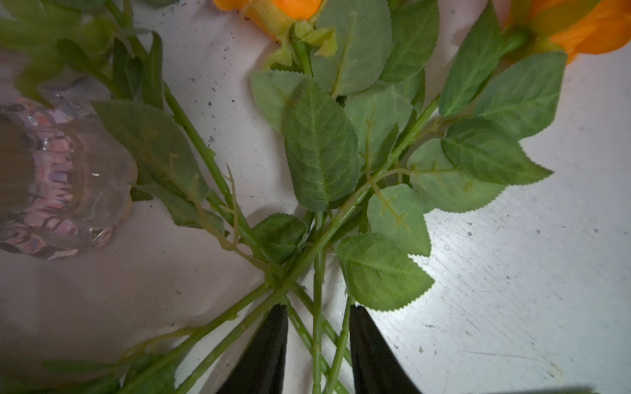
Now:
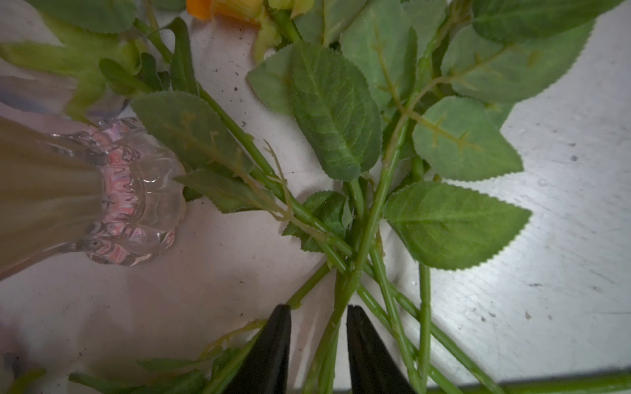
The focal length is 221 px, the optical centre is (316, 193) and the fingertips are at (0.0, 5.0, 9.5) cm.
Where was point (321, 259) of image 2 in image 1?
[260, 279]
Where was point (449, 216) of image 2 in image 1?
[383, 267]
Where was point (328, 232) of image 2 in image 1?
[271, 262]
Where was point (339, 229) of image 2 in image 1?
[292, 251]
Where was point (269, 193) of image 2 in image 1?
[219, 221]
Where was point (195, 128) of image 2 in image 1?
[154, 145]
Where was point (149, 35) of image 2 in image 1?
[120, 21]
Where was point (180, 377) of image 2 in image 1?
[90, 383]
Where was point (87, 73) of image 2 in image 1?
[42, 49]
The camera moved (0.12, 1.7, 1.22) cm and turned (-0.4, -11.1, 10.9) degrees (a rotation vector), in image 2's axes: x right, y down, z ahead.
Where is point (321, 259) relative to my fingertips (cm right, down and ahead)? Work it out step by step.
In image 1: (260, 279)
Lens distortion: small, but non-square pixels can throw off triangulation
Estimated depth ≈ 12.8 cm
Right of the camera ≈ 0.3 cm
Down from the camera ≈ 3.5 cm
Offset = (right, down, depth) − fingertips = (0.3, 3.5, 12.8) − (0.0, 5.0, 9.5) = (0.3, -1.5, 3.3) cm
Between the fingers? no
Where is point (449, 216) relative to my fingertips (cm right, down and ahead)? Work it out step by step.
In image 1: (383, 267)
Lens distortion: small, but non-square pixels can throw off triangulation
Estimated depth ≈ 9.0 cm
Right of the camera = (x − centre x) × depth / focal length = (449 − 316) × 9.0 / 221 = 5.4 cm
Down from the camera = (y − centre y) × depth / focal length = (216 − 193) × 9.0 / 221 = 0.9 cm
Offset = (right, down, depth) − fingertips = (5.4, 0.9, 9.0) − (0.0, 5.0, 9.5) = (5.4, -4.1, -0.5) cm
Between the fingers? no
